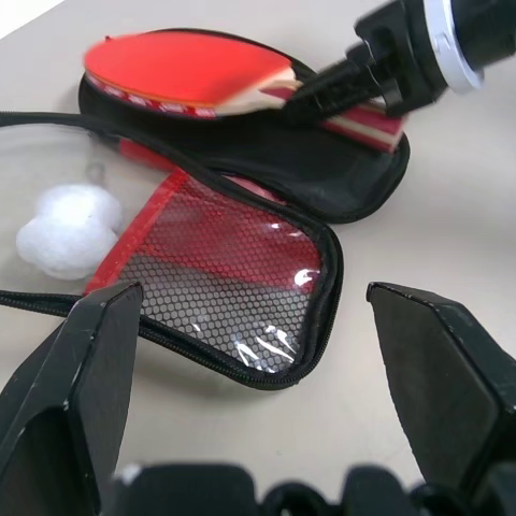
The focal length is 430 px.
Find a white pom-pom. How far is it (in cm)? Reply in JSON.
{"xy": [68, 239], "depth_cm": 22.1}
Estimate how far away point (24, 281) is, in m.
0.24
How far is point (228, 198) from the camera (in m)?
0.26
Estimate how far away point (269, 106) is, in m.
0.29
